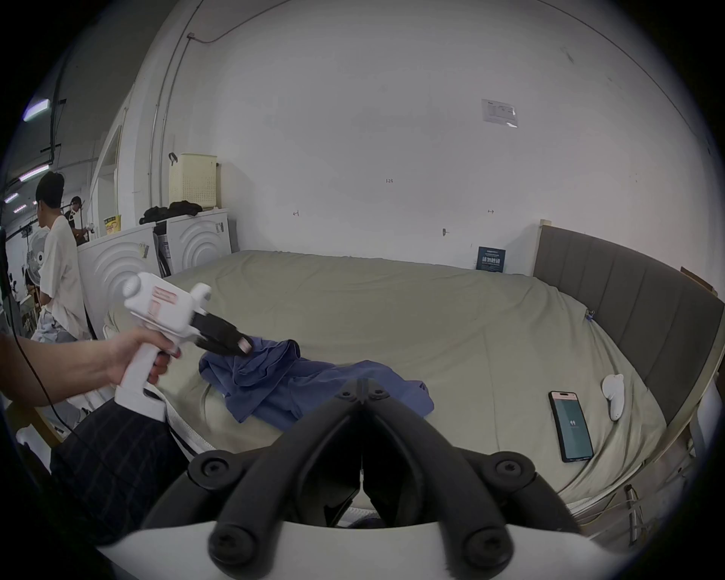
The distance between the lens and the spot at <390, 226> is 49.0 in.
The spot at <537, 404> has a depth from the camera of 10.8 in.
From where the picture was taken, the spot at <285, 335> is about 19.4 in away.
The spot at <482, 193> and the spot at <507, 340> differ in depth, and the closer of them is the spot at <507, 340>.
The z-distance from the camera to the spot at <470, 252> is 45.8 in.
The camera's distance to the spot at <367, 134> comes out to 42.2 in.
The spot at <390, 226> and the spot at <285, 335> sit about 38.1 in from each other.
